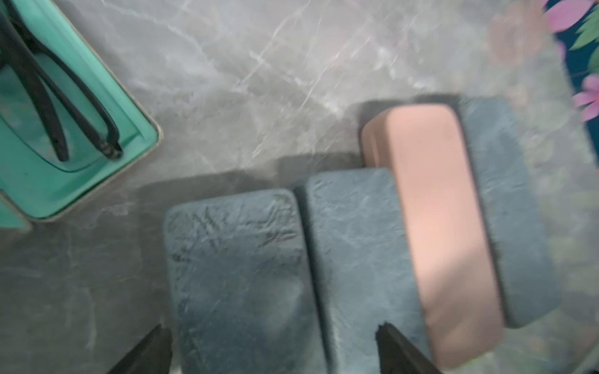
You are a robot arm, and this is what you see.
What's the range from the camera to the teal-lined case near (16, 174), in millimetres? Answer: 101 mm
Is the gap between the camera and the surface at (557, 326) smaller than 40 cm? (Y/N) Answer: Y
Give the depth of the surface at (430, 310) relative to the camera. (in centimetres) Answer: 15.6 cm
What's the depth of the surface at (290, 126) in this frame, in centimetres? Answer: 17.1 cm
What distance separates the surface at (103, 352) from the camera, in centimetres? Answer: 10.7 cm
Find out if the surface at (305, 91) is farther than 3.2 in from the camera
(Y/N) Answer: Y
